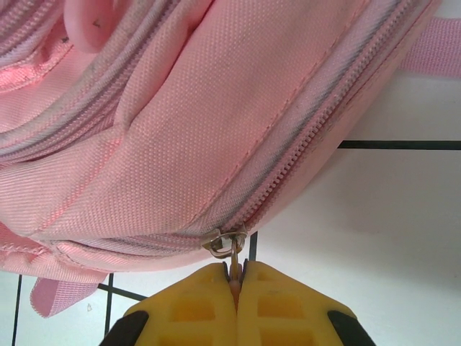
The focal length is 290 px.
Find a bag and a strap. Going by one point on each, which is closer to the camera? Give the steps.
Bag: at (162, 138), depth ≈ 8.2 cm
Strap: at (434, 55), depth ≈ 12.2 cm
Depths: 8.2 < 12.2
Answer: bag
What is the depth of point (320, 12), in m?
0.084
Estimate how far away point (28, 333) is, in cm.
22.2
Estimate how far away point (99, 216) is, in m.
0.086
